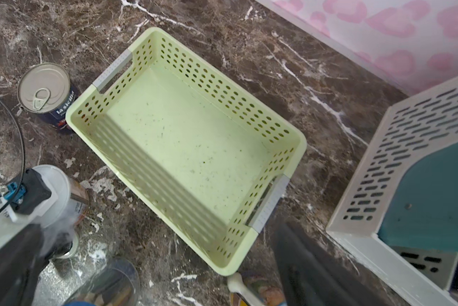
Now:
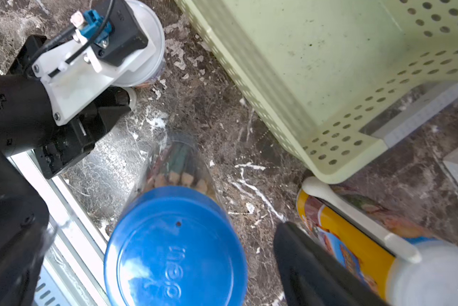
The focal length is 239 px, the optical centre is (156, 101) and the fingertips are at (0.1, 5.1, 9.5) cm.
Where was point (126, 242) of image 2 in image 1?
out of view
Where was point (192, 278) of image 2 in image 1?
out of view
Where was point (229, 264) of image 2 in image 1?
out of view
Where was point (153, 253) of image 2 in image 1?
out of view
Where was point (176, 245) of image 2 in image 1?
out of view
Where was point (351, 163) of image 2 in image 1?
[237, 253]
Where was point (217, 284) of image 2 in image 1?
out of view
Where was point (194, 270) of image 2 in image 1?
out of view
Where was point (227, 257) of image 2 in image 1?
out of view
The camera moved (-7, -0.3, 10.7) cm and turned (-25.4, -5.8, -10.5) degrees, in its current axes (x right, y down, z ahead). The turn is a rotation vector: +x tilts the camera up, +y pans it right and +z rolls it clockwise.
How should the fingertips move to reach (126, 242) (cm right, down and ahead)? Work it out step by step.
In image 1: out of view, so can't triangulate
Depth ~ 11.3 cm
Right of the camera ~ -1.4 cm
Down from the camera ~ 6.2 cm
From the fingertips = (right, down, depth) - fingertips = (-1.4, 6.2, 11.3) - (0.1, 5.1, 9.5) = (-1.5, 1.1, 1.8) cm
Between the fingers? no
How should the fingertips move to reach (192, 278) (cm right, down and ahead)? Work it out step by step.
In image 1: out of view, so can't triangulate
Depth ~ 10.9 cm
Right of the camera ~ 1.7 cm
Down from the camera ~ 7.5 cm
From the fingertips = (right, down, depth) - fingertips = (1.7, 7.5, 10.9) - (0.1, 5.1, 9.5) = (1.6, 2.4, 1.4) cm
Between the fingers? no
